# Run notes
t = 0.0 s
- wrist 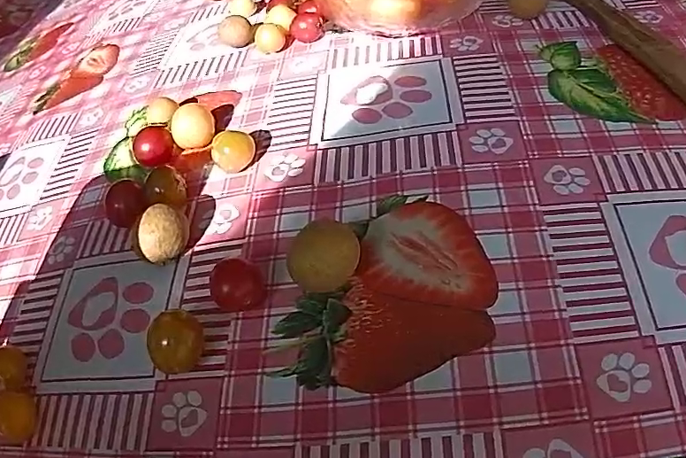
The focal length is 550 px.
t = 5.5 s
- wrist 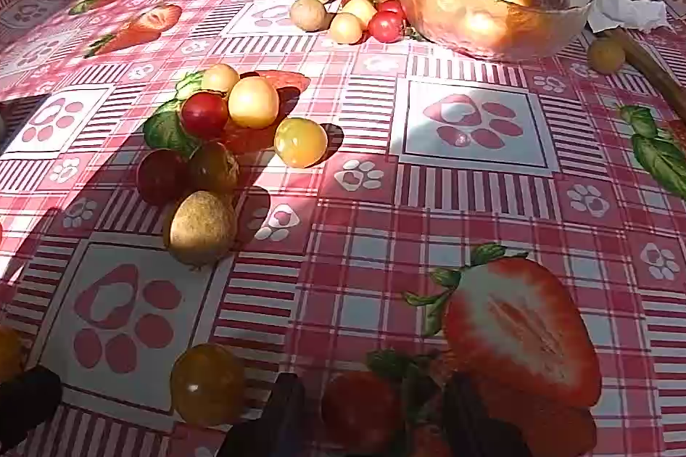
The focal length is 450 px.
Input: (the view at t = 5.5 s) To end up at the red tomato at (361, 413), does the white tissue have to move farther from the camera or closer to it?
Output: closer
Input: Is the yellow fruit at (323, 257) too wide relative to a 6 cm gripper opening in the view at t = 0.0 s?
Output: nope
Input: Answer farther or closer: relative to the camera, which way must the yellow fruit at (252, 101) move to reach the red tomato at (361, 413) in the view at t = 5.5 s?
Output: closer
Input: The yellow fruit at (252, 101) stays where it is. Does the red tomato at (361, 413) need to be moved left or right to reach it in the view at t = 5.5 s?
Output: left
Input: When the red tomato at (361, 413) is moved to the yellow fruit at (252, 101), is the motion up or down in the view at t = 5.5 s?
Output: up
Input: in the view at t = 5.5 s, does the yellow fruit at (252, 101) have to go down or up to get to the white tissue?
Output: up
